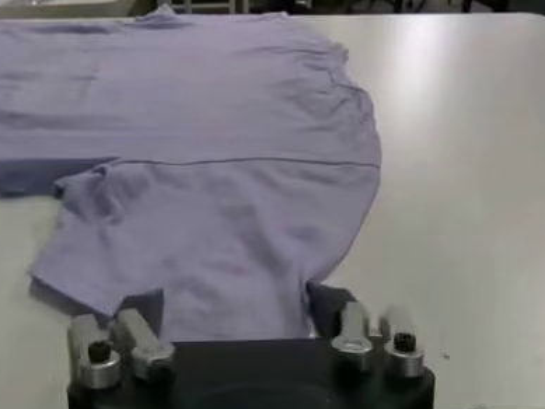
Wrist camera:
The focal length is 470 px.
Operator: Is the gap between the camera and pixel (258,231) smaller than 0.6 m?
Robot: yep
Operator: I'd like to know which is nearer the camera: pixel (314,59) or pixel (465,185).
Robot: pixel (465,185)
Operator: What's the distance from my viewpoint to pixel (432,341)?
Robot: 0.206 m
